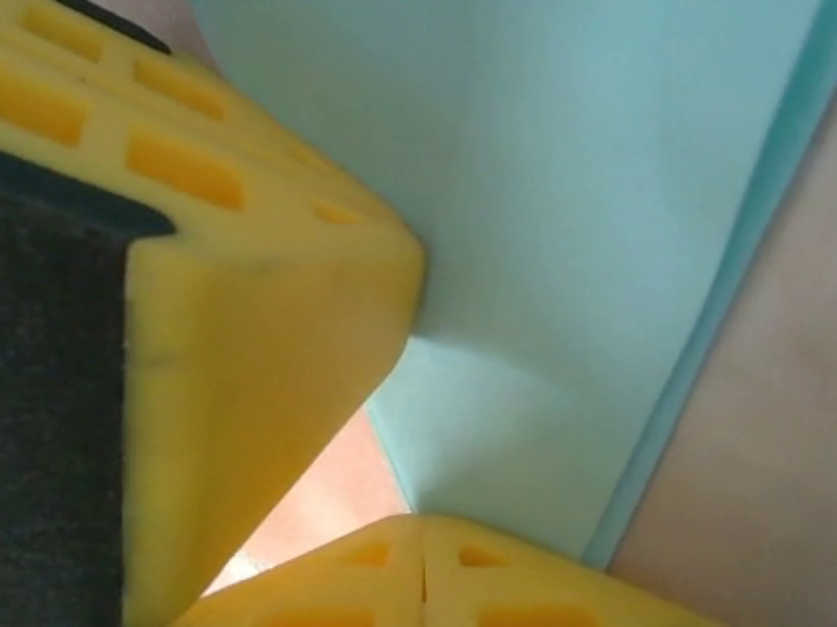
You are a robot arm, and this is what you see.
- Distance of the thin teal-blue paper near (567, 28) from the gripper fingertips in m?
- 0.063 m
